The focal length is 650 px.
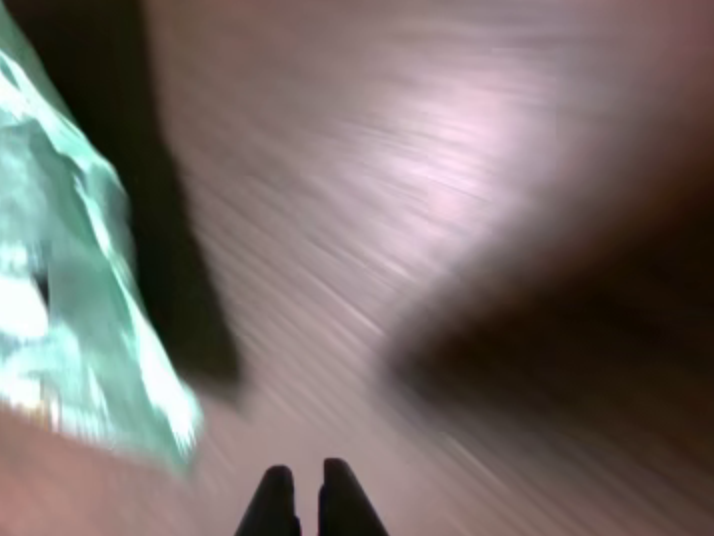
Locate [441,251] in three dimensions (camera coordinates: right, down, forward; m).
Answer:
(0.010, -0.002, 0.080)

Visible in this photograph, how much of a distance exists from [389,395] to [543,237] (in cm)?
3.8

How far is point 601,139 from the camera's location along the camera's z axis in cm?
6.3

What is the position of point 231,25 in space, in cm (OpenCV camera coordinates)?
(-1.5, -2.9, 7.7)

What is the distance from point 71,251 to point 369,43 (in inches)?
2.31

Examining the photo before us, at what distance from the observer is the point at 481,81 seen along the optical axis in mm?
66

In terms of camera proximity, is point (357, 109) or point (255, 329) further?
point (255, 329)

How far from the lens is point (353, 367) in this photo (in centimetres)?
9.9

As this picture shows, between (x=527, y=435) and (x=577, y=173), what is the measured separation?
39mm

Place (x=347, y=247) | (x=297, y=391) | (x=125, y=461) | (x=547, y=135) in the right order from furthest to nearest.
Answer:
(x=125, y=461)
(x=297, y=391)
(x=347, y=247)
(x=547, y=135)

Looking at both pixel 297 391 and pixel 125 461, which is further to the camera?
pixel 125 461

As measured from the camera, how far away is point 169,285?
11.3cm

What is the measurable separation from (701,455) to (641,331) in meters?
0.017

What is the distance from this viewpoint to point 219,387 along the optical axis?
12.2cm

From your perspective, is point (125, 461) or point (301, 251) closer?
point (301, 251)

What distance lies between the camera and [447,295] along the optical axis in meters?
0.083

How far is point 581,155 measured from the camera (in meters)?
0.065

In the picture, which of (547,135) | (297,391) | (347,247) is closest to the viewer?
(547,135)

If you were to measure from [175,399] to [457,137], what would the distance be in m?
0.072

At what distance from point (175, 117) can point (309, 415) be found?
54mm

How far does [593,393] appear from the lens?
0.261 feet

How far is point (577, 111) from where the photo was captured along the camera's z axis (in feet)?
0.207

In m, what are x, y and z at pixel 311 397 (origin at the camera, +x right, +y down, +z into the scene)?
(-0.008, 0.022, 0.108)
